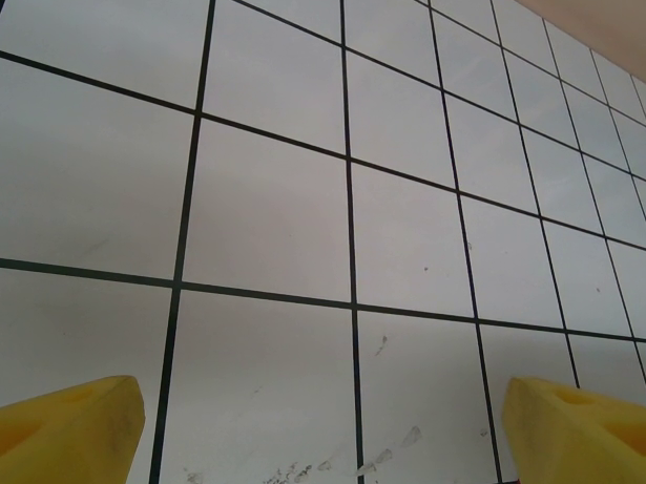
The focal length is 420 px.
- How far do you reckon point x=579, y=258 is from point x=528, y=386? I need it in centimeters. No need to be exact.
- 35cm
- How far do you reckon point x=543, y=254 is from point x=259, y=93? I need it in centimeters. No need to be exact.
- 26cm
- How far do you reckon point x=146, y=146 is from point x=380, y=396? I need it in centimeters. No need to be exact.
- 18cm
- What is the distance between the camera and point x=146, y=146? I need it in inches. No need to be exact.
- 8in
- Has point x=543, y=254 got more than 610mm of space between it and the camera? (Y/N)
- N
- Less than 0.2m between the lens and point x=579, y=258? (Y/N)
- N
